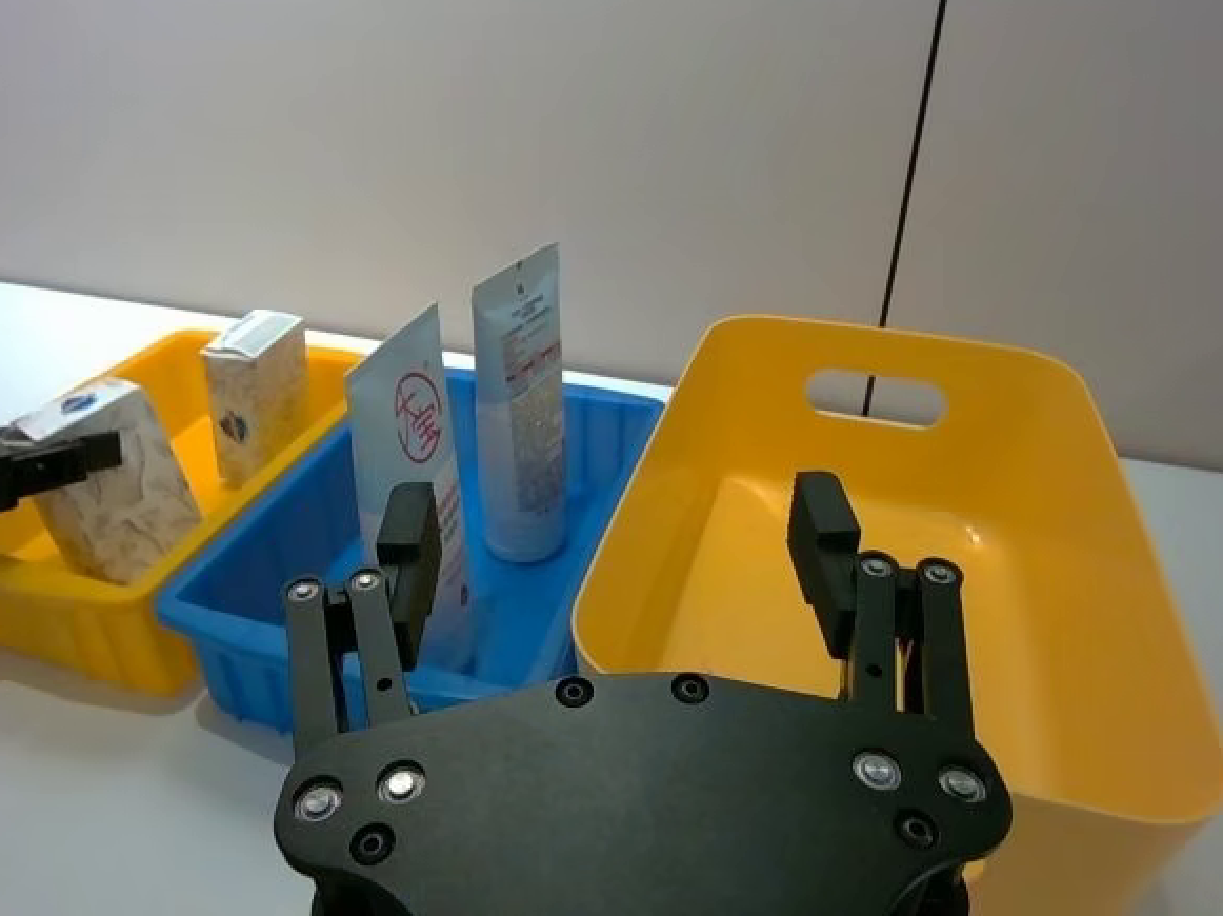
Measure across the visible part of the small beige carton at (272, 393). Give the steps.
Physical span ~ 6.1 cm
Edges: (211, 402), (307, 389)
Apparent span = sqrt((307 - 211)**2 + (402 - 389)**2) = 97 px
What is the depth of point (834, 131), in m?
0.490
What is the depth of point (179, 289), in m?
0.751
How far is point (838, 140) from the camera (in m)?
0.491
